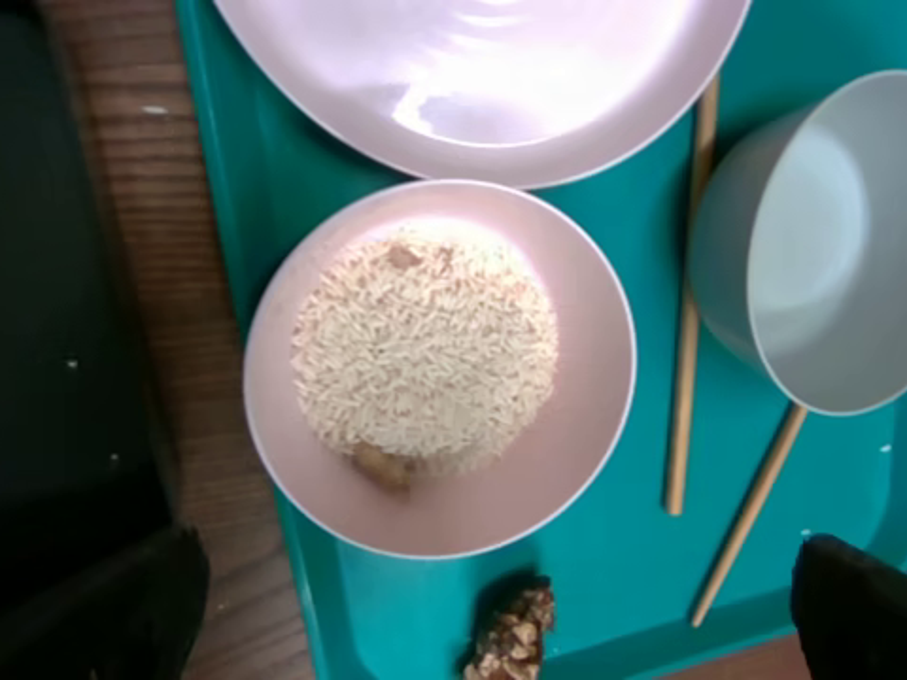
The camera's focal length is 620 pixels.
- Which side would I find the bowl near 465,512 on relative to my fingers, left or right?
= left
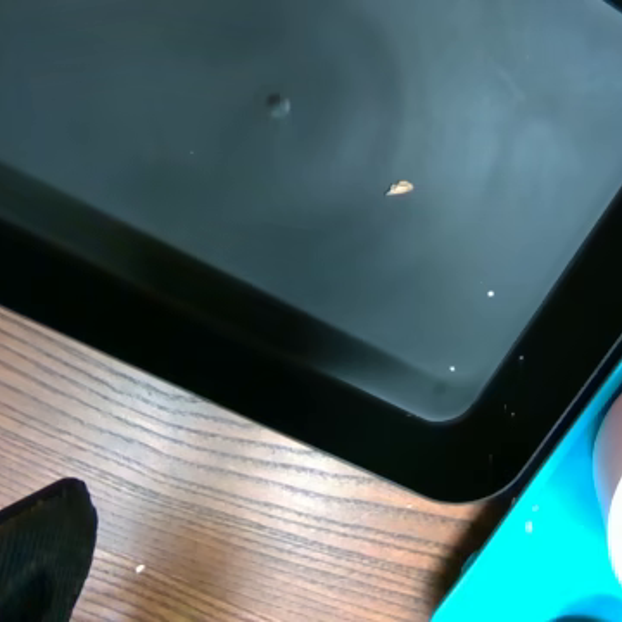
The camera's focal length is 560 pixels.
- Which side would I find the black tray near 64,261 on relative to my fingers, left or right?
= left
